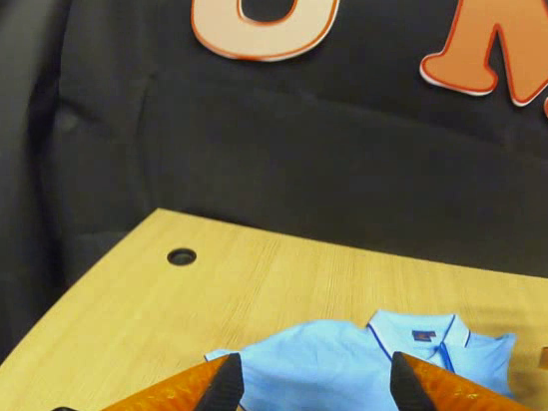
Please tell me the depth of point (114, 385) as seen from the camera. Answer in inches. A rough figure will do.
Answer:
Depth: 12 in.
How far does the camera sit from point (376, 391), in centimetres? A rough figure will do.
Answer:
About 32 cm.
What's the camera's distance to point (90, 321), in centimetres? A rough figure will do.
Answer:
I'd say 39 cm.
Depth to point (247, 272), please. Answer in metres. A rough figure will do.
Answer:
Estimated at 0.55 m.
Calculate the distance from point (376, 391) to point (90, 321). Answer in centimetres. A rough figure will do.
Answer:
Around 41 cm, point to point.
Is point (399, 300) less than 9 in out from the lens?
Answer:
No.
